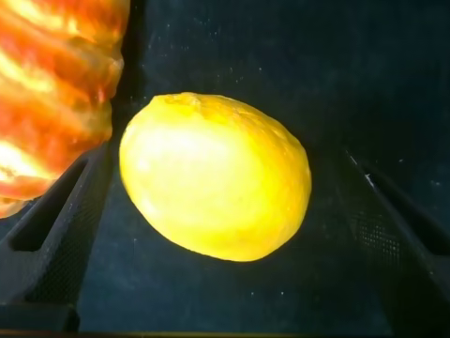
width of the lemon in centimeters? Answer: ~7.4 cm
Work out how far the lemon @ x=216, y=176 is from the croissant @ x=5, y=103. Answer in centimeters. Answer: ~7.6 cm
